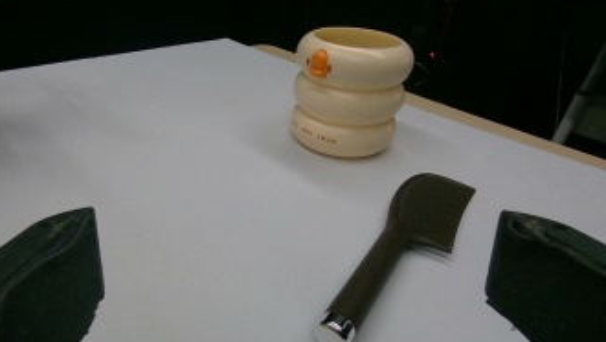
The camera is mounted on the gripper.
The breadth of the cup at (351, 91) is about 9.7 centimetres.
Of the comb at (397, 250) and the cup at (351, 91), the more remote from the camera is the cup.
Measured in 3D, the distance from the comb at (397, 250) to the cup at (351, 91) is 14.8 centimetres.
